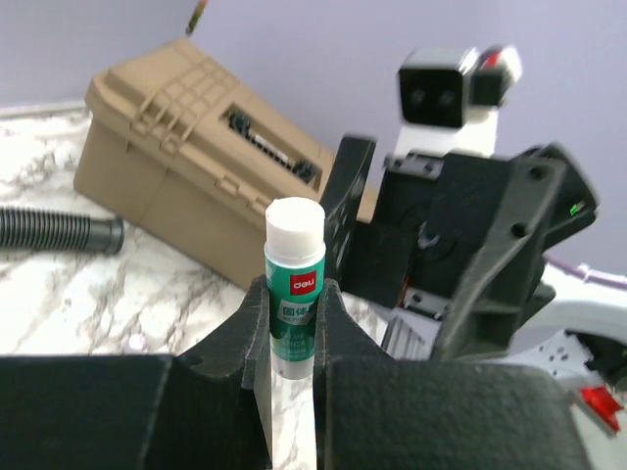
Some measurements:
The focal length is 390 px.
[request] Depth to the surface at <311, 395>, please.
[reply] 60.1 centimeters
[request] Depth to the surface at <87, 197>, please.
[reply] 56.4 centimeters
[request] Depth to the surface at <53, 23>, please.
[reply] 54.6 centimeters
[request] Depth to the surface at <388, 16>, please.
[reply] 64.2 centimeters
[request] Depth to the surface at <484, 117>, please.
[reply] 22.9 centimeters
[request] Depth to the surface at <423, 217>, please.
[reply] 23.7 centimeters
